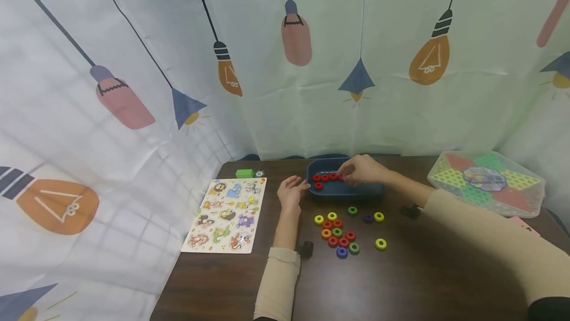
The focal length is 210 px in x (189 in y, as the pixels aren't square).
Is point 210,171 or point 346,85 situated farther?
point 210,171

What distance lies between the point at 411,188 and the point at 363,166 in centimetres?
12.3

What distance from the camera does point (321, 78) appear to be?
2.013 feet

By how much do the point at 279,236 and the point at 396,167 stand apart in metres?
0.788

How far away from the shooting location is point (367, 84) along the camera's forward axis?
59.8cm

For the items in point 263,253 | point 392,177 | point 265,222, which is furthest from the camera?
point 265,222

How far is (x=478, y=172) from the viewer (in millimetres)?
630

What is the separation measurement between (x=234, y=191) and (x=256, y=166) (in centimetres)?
16.2

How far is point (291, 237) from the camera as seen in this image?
0.534 metres

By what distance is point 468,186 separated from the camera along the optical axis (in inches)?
24.17

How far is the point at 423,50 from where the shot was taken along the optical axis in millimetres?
492

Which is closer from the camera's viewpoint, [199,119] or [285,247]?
[285,247]

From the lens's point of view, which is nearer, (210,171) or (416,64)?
(416,64)

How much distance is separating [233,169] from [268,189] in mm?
205

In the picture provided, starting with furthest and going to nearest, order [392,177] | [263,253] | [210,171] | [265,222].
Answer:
1. [210,171]
2. [265,222]
3. [263,253]
4. [392,177]

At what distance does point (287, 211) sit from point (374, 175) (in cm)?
24.1

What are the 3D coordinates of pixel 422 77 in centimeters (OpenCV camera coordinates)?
(34.9, -23.5, 53.5)

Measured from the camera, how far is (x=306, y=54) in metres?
0.564

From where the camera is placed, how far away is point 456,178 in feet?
2.098

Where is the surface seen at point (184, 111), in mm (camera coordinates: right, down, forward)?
(-305, -165, 664)

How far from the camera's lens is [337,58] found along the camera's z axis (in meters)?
0.558

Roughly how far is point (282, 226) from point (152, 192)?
1.145 ft

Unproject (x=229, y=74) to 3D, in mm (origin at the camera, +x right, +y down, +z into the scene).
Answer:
(-162, -281, 638)
